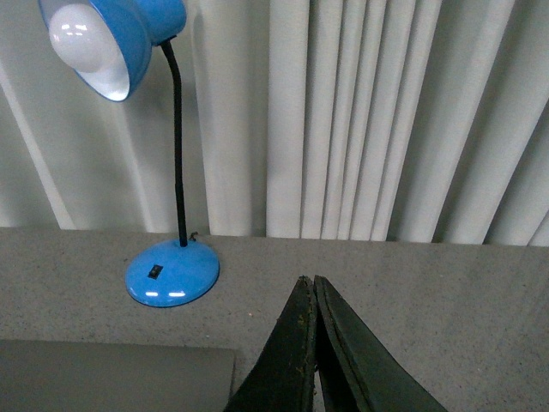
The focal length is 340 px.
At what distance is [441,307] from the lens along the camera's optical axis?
18.73 inches

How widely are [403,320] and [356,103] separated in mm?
300

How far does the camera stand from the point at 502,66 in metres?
0.460

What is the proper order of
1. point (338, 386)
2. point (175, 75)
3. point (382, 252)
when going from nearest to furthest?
point (338, 386) → point (175, 75) → point (382, 252)

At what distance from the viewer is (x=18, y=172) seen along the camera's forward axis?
59.1 centimetres

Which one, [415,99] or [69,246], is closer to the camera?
[415,99]

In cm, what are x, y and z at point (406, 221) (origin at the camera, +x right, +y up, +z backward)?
(23.4, -1.9, -61.0)

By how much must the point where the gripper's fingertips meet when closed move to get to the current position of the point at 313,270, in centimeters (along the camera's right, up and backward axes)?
(5.2, -7.3, -43.7)

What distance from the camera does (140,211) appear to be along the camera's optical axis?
0.612 metres

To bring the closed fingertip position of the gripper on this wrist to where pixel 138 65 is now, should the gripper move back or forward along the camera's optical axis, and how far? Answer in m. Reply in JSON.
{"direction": "forward", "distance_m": 0.220}

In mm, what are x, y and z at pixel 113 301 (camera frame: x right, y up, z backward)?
(-227, -128, -476)

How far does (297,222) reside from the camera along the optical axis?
1.934 ft

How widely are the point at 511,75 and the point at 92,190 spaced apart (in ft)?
2.213

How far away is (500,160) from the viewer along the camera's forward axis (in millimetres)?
507

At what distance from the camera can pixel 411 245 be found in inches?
23.45

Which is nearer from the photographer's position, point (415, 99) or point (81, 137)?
point (415, 99)

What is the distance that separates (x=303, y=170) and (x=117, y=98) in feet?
0.917

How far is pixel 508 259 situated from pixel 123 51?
63.1cm

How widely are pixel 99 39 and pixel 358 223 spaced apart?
451mm

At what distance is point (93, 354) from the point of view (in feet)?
1.306

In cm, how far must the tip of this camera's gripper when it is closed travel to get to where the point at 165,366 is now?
35.1

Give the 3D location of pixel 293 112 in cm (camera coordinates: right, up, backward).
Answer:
(2.5, 13.5, -46.9)

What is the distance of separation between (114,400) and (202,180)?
0.337m

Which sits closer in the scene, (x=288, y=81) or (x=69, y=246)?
(x=288, y=81)

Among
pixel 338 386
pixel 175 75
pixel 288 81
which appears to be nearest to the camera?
pixel 338 386

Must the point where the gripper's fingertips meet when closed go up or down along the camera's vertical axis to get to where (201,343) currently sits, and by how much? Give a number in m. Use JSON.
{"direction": "down", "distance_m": 0.143}

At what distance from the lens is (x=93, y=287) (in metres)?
0.500
